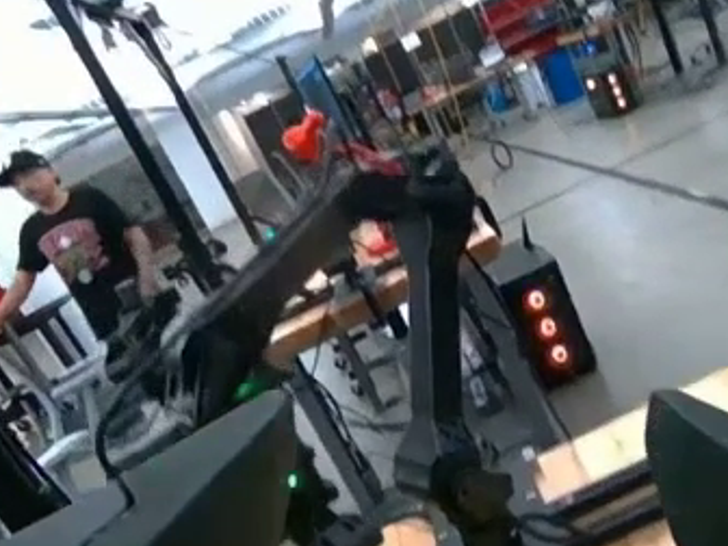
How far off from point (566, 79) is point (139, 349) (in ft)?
17.533

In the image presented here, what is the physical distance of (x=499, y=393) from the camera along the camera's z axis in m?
2.376

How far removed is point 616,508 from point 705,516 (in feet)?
2.141

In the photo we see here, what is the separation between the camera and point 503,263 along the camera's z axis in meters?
2.720

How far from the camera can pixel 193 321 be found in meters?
0.539

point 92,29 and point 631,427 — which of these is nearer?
point 631,427

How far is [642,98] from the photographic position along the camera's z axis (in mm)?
6047

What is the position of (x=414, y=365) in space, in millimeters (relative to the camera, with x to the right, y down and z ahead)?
(49, 88, 666)

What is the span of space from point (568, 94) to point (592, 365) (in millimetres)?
4283

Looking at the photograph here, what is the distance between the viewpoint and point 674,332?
2.572 m

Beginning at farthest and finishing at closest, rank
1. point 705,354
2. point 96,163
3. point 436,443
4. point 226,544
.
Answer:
1. point 96,163
2. point 705,354
3. point 436,443
4. point 226,544

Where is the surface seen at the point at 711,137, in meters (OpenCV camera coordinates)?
(2.301, -0.896, 4.519)

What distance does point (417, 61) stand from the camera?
5.533m

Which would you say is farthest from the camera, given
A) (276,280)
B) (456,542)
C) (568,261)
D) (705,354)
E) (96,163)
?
(96,163)

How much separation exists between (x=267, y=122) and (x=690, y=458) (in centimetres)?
520.9

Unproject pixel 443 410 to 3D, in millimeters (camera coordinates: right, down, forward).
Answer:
(75, 128, 650)

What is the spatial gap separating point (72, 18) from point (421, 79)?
399.5 centimetres

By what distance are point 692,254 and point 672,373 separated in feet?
3.249

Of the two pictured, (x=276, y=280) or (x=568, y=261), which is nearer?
(x=276, y=280)

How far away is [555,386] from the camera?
8.537ft

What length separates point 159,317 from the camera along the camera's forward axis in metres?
2.063

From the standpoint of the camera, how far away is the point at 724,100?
505.6 cm
